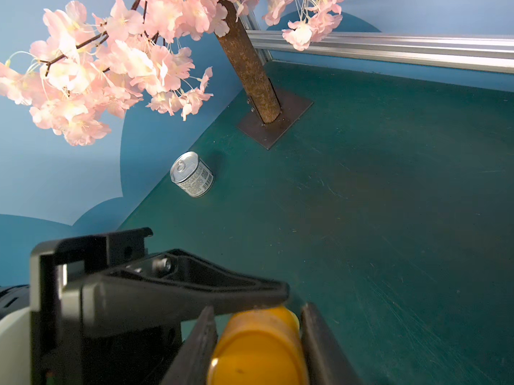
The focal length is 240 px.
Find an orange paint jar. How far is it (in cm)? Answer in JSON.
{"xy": [259, 359], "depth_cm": 7.0}
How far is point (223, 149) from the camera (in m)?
0.602
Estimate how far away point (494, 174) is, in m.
0.316
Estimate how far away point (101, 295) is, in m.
0.101
